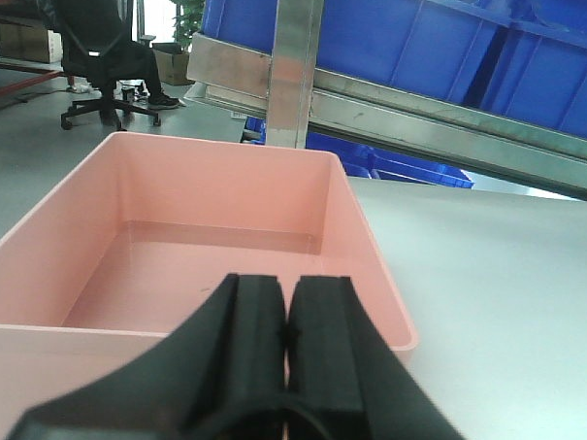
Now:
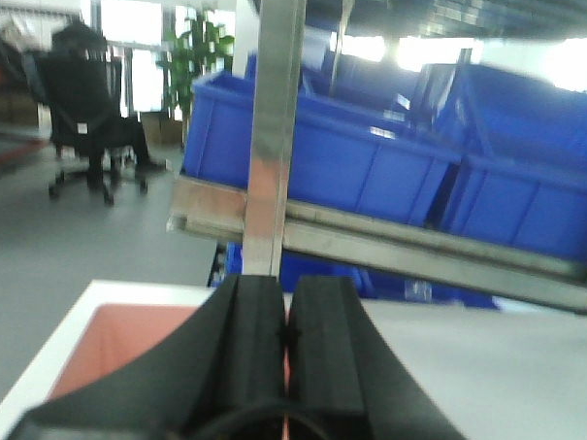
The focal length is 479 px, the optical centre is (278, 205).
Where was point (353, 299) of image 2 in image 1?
on the gripper
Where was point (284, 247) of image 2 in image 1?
[311, 121]
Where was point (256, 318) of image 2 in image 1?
on the gripper
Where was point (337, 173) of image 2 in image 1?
[372, 35]
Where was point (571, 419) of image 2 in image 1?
out of view
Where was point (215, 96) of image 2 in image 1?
out of view
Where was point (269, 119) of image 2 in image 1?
out of view
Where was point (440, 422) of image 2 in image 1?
on the gripper
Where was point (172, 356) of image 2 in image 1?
on the gripper
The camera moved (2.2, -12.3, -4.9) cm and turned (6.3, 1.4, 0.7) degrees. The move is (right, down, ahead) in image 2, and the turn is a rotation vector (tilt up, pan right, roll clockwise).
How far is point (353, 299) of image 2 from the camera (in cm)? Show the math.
Match in image 1: it moves with the camera, so can't triangulate
Depth: about 10.5 cm
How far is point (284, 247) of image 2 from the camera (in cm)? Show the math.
Match in image 1: (311, 121)
Lens distortion: small
Without the rotation = (311, 121) rotated by (-6.3, -1.4, -0.7) degrees = (298, 174)
Disparity in y = 174 - 247 = -73 px
Pixels from centre = 174 - 205 = -31 px
Depth = (focal length * move down - pixels from centre * move ahead) / disparity = (479 * (-12.3) - (-31) * (-4.9)) / (-73) = (-5891.7 - 151.9) / (-73) = -6043.6 / (-73) = 82.8 cm
